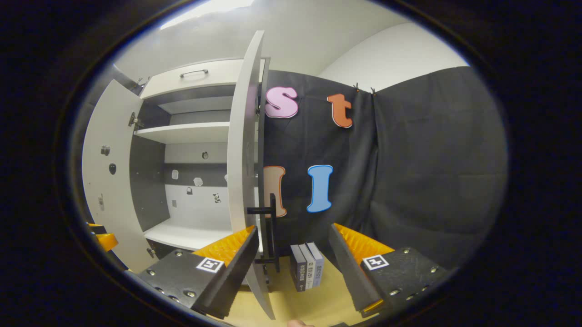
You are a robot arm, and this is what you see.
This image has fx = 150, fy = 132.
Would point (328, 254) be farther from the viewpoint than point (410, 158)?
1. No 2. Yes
2. Yes
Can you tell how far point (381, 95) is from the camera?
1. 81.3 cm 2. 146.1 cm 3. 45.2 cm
1. 81.3 cm
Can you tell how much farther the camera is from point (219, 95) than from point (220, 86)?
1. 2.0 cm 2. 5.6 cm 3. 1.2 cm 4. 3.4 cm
2. 5.6 cm
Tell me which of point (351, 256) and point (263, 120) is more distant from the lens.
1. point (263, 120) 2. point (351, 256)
1. point (263, 120)
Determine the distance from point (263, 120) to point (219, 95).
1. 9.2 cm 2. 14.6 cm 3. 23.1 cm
3. 23.1 cm
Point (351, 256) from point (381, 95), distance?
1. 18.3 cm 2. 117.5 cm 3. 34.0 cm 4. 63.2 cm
2. 117.5 cm
